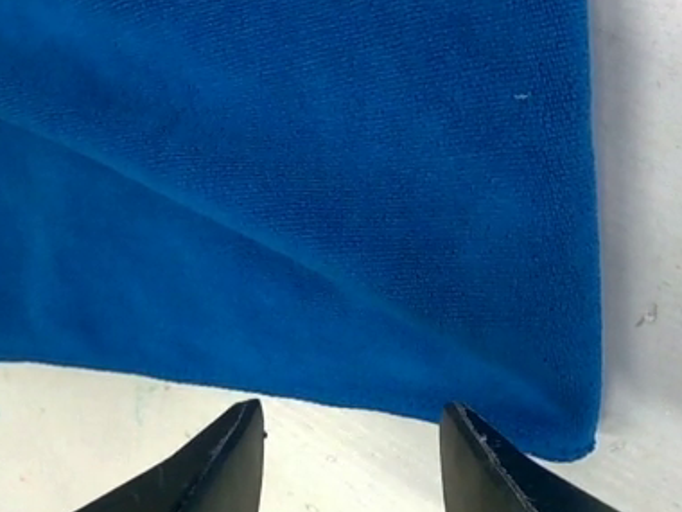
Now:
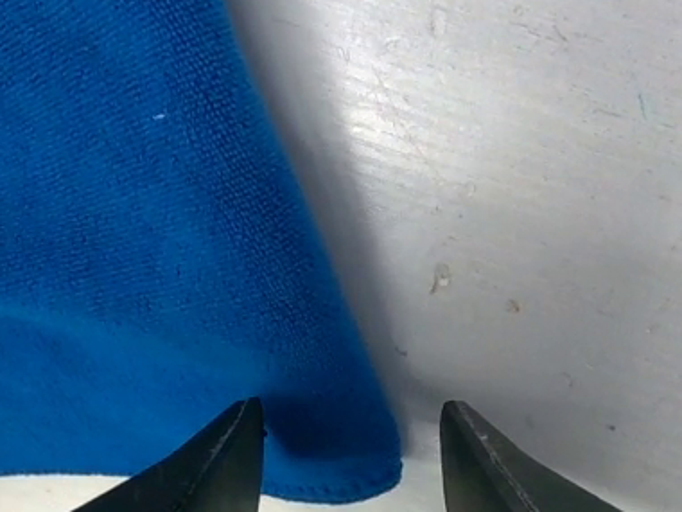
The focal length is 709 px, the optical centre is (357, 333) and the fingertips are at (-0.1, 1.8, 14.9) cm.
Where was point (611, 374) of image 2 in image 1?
out of view
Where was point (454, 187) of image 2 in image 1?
[678, 243]
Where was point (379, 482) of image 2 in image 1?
[570, 453]
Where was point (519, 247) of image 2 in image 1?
out of view
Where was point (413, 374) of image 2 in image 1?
[606, 389]
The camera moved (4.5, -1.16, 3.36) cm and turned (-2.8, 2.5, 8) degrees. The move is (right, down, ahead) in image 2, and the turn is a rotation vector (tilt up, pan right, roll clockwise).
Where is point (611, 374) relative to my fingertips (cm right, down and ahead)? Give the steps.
In image 1: out of view, so can't triangulate
Depth ≈ 13.5 cm
Right of the camera = (x - centre x) · depth / focal length = (611 - 357) · 13.5 / 709 = 4.8 cm
Down from the camera = (y - centre y) · depth / focal length = (374 - 333) · 13.5 / 709 = 0.8 cm
From the fingertips = (right, down, depth) - fingertips = (4.8, 0.8, 13.5) - (-0.1, 1.8, 14.9) = (4.9, -1.0, -1.4) cm
Would closing now pinch that exact spot? no
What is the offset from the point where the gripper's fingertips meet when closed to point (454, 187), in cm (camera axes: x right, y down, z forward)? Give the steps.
In image 1: (678, 243)
Lens distortion: small
Without the rotation = (678, 243) rotated by (2.8, -2.5, -8) degrees = (626, 168)
Disparity in x = 626 - 454 = 172 px
Pixels from centre = 626 - 357 = 269 px
Depth = (focal length · move right - pixels from centre · move ahead) / disparity = (709 · 4.5 - 269 · 3.36) / 172 = (3190.5 - 903.84) / 172 = 2286.66 / 172 = 13.3 cm
Right of the camera = (x - centre x) · depth / focal length = (454 - 357) · 13.3 / 709 = 1.8 cm
Down from the camera = (y - centre y) · depth / focal length = (187 - 333) · 13.3 / 709 = -2.7 cm
From the fingertips = (right, down, depth) - fingertips = (1.8, -2.7, 13.3) - (-0.1, 1.8, 14.9) = (1.9, -4.5, -1.6) cm
Would closing now pinch that exact spot? no
